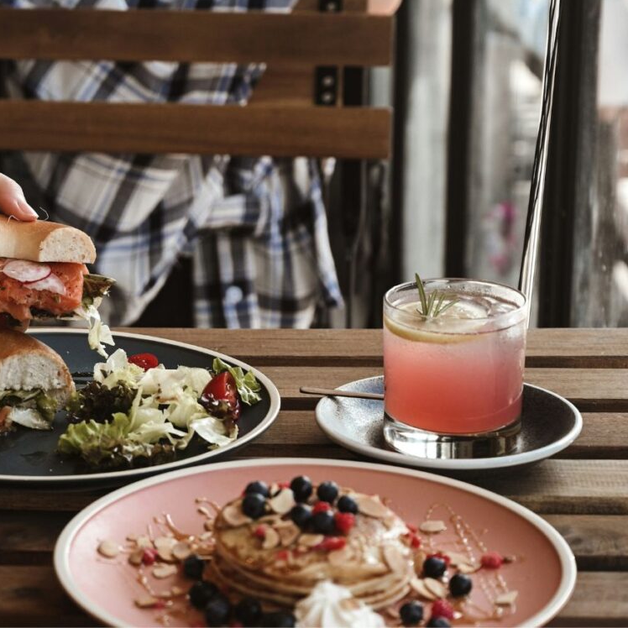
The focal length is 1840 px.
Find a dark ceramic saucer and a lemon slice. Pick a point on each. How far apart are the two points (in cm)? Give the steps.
Dark ceramic saucer: at (369, 442), depth ≈ 106.8 cm
Lemon slice: at (426, 333), depth ≈ 103.4 cm
Offset in the image plane ≈ 7.0 cm
Depth offset = 106.8 - 103.4 = 3.4 cm
Total distance = √(offset in the image plane² + depth offset²) = √(7.0² + 3.4²) = 7.8 cm
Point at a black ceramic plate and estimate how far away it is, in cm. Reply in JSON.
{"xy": [41, 445], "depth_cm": 107.0}
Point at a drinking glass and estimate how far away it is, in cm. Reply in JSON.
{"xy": [453, 368], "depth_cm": 103.5}
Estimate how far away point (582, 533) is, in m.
0.975
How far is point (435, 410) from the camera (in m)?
1.043
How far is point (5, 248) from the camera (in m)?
1.143
